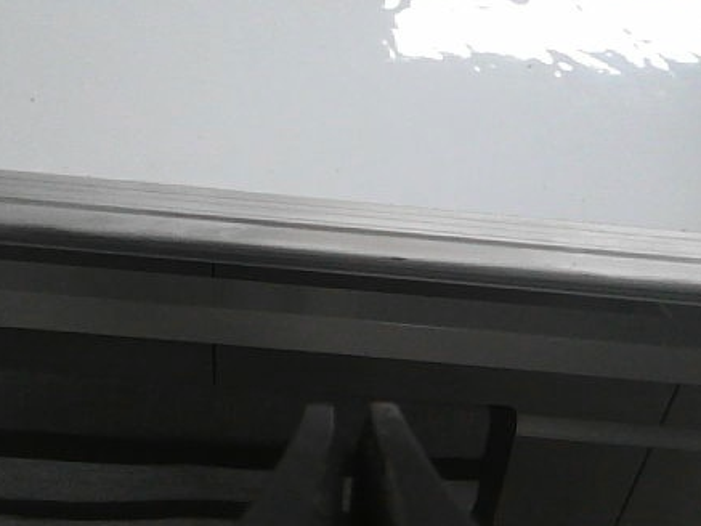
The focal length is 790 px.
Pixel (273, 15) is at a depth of twenty-five centimetres.
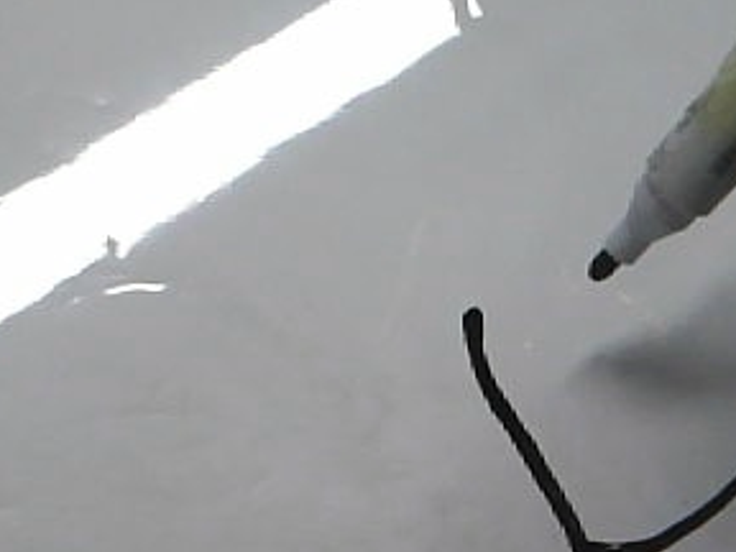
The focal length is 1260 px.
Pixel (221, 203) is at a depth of twenty-four centimetres.
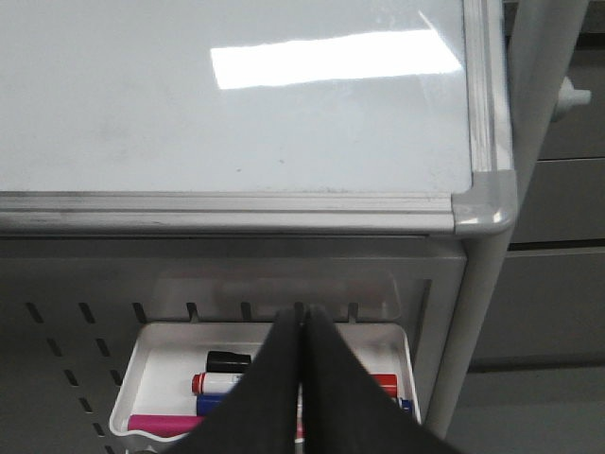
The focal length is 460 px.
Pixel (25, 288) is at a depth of thirty-three centimetres.
